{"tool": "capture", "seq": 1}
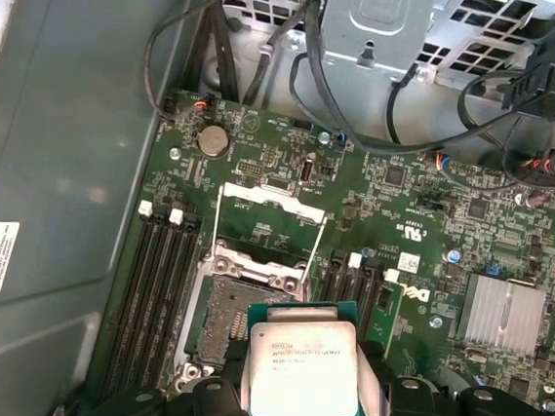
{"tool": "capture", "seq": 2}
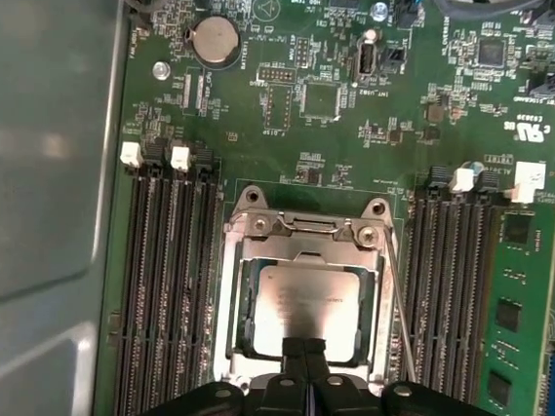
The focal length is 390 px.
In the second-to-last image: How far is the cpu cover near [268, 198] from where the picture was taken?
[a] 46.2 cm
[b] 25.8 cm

b

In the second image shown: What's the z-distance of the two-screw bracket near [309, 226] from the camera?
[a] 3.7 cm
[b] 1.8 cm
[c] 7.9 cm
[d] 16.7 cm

d

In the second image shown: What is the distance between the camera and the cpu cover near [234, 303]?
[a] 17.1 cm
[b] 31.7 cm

a

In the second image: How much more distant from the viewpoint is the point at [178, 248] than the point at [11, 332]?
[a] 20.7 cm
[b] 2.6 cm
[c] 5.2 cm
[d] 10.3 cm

c

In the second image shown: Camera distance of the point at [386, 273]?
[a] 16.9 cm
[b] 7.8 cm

a

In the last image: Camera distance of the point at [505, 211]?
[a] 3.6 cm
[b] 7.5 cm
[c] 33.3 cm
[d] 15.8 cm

d

